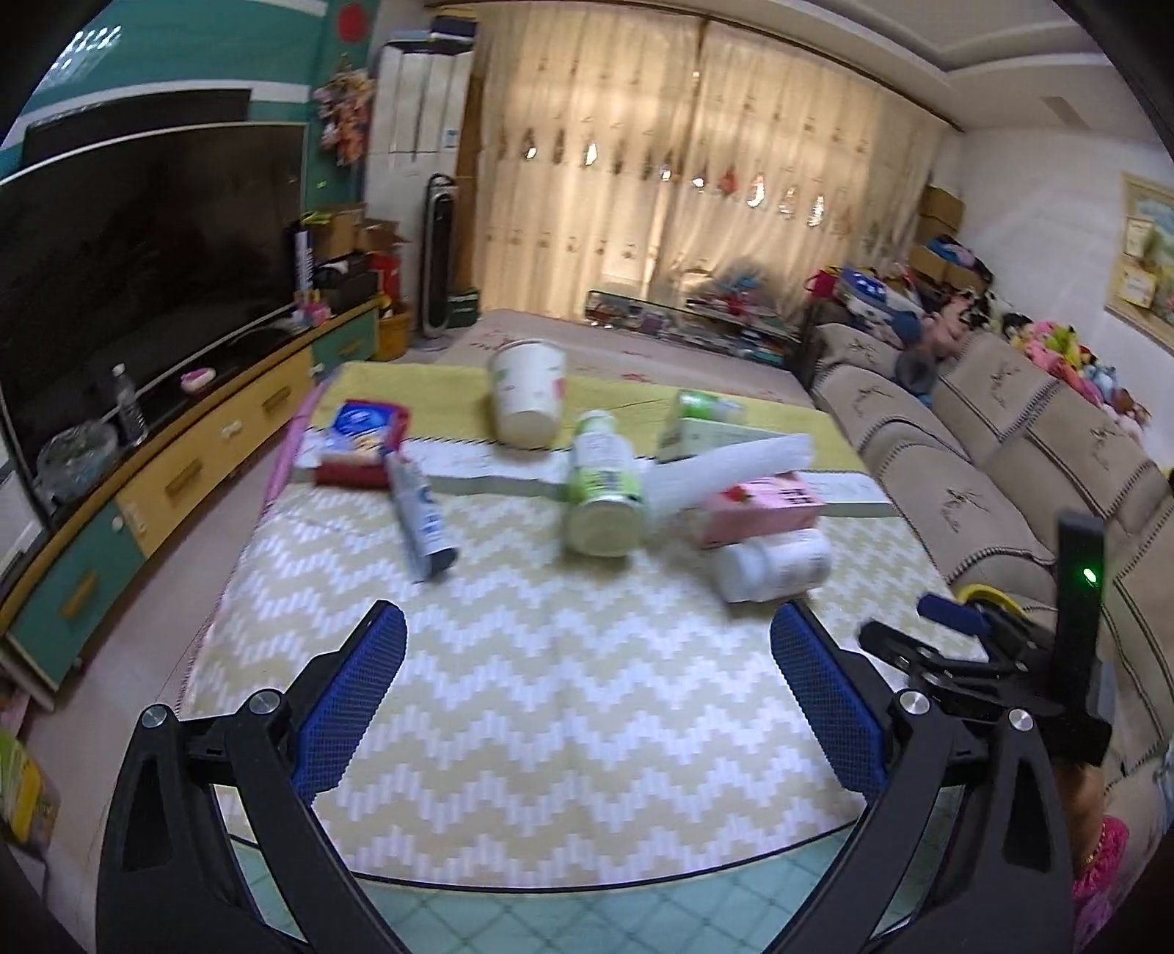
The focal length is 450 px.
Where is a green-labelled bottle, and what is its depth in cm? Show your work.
Pixel: (602, 480)
Endpoints: (568, 481), (641, 487)
Size in pixels = sqrt((641 - 568)^2 + (487 - 481)^2) = 73 px
Real size ≈ 5.2 cm
Distance = focal length * real size / size in pixels = 450 * 5.2 / 73 = 32.1 cm
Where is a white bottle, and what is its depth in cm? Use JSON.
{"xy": [775, 564], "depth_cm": 27.9}
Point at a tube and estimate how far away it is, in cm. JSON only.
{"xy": [418, 516], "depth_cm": 28.9}
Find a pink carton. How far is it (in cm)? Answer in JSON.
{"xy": [764, 507], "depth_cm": 33.3}
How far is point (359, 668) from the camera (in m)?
0.082
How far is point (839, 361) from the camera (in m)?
1.897
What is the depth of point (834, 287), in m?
2.169
